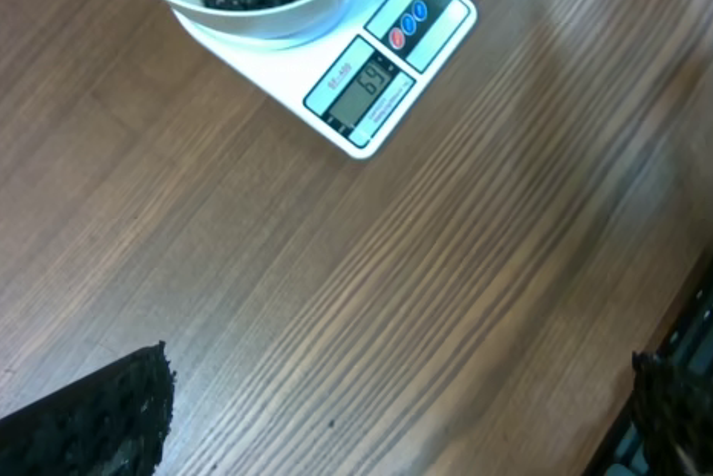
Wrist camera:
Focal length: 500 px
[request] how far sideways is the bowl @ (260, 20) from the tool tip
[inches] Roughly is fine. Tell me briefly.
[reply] That's 3 in to the left.
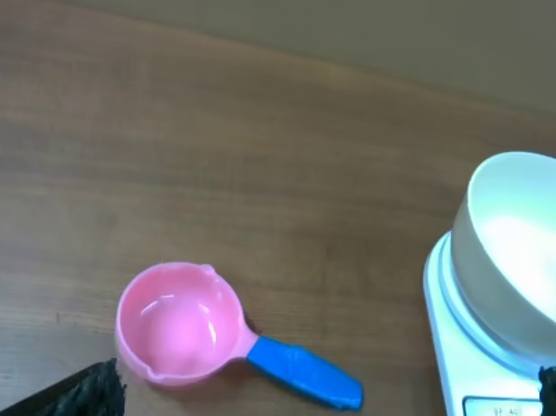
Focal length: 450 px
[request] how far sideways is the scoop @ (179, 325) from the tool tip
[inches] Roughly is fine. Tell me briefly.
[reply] That's 4 in to the left.
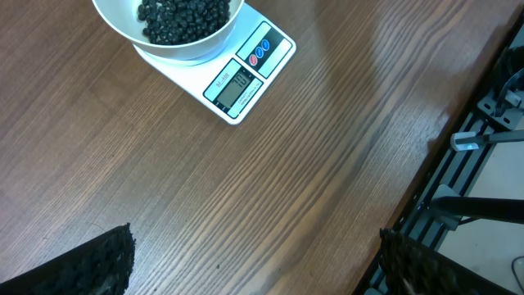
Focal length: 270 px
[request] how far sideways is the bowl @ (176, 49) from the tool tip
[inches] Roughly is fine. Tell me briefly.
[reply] That's 4 in to the left.
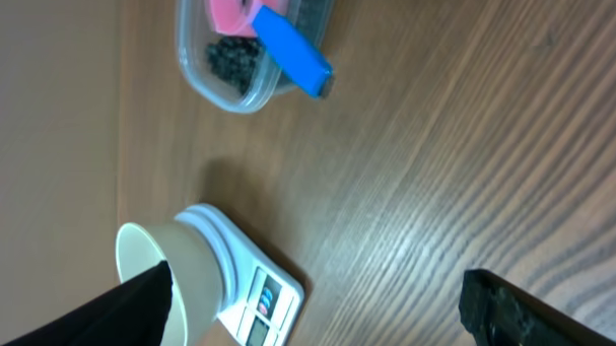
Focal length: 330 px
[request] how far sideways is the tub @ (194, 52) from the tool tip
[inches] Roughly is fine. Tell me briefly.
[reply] That's 5 in to the left.
